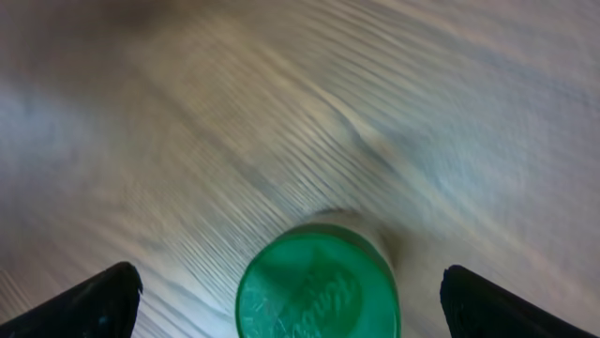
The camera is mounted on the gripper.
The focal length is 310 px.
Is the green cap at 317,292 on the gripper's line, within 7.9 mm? No.
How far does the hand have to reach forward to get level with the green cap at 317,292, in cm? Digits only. 1.2
